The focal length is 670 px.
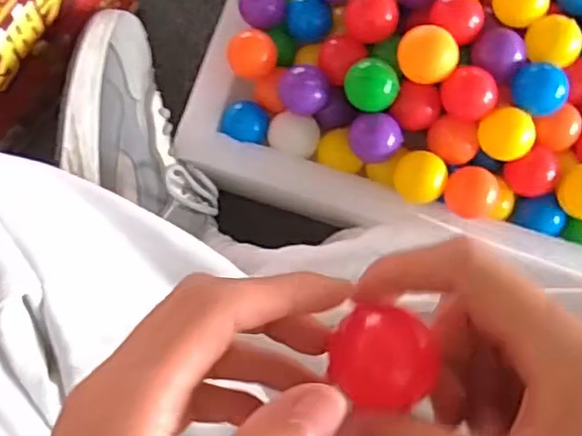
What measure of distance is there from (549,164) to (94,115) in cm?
32.3

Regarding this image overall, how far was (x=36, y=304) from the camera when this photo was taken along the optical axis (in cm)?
34.6

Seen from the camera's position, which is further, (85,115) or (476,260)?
(85,115)

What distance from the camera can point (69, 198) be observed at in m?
0.387

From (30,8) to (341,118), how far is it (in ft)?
0.769

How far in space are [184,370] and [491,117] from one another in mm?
346

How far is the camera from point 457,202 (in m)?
0.475

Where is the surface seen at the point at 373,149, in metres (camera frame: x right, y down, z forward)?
(0.058, -0.049, 0.474)

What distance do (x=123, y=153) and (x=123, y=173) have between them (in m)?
0.014

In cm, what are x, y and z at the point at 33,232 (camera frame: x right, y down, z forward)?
(-13.8, 0.8, 35.7)

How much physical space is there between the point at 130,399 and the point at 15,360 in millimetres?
183

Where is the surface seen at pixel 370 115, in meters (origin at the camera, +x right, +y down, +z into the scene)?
(0.056, -0.073, 0.475)

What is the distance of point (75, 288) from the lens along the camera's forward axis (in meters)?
0.357

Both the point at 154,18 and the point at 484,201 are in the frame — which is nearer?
the point at 484,201

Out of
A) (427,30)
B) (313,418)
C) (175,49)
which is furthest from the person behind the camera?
(175,49)

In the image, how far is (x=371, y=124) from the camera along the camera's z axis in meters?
0.474

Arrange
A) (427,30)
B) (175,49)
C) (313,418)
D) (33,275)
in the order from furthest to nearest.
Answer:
(175,49)
(427,30)
(33,275)
(313,418)

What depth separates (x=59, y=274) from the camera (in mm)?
354

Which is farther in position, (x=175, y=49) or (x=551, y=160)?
(x=175, y=49)

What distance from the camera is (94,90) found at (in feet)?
1.535

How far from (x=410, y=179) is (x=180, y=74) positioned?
230 millimetres

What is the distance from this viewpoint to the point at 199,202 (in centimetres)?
49.1

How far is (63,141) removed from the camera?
1.502 ft
